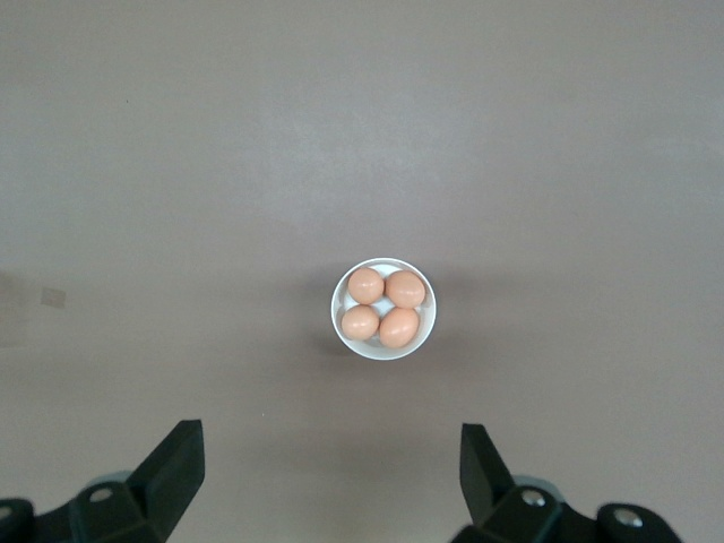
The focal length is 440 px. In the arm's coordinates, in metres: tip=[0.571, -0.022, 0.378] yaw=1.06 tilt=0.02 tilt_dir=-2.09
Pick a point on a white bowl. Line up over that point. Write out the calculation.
White bowl: pixel (373, 350)
Where the gripper would land: (357, 292)
Error right in the picture ≈ 0.018 m
Error up in the picture ≈ -0.073 m
Picture right, in the arm's axes = (cos(yaw), sin(yaw)) = (cos(1.06), sin(1.06)) = (0.489, 0.872)
Picture up, in the arm's axes = (-sin(yaw), cos(yaw)) = (-0.872, 0.489)
Move = error right · picture right + error up · picture up = 0.018 · (0.489, 0.872) + (-0.073) · (-0.872, 0.489) = (0.072, -0.020) m
New position = tip + move = (0.571, -0.022) + (0.072, -0.020) = (0.643, -0.042) m
Distance to move = √(0.072² + (-0.020)²) = 0.075 m
Lined up already (within 0.02 m)? 0.075 ≥ 0.02, so no
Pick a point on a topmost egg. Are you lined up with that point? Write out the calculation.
Topmost egg: pixel (365, 285)
Where the gripper would land: (357, 292)
Error right in the picture ≈ 0.009 m
Error up in the picture ≈ 0.008 m
Picture right, in the arm's axes = (cos(yaw), sin(yaw)) = (cos(1.06), sin(1.06)) = (0.489, 0.872)
Picture up, in the arm's axes = (-sin(yaw), cos(yaw)) = (-0.872, 0.489)
Move = error right · picture right + error up · picture up = 0.009 · (0.489, 0.872) + 0.008 · (-0.872, 0.489) = (-0.003, 0.012) m
New position = tip + move = (0.571, -0.022) + (-0.003, 0.012) = (0.568, -0.010) m
Distance to move = √((-0.003)² + 0.012²) = 0.012 m
Lined up (within 0.02 m)? 0.012 < 0.02, so yes
